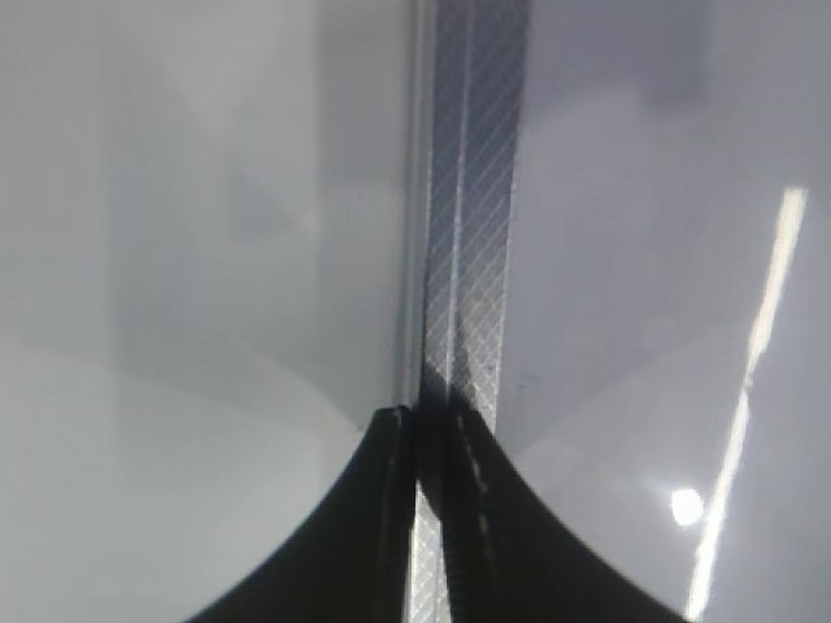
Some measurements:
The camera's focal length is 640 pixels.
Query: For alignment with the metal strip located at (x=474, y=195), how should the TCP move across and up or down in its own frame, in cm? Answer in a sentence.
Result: In the end effector's frame, pointing the fingers straight at the metal strip located at (x=474, y=195) calls for a shift of 0.8 cm right and 4.9 cm up.
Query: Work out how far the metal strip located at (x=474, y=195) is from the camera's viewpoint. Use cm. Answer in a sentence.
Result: The estimated depth of the metal strip located at (x=474, y=195) from the camera is 12.2 cm.
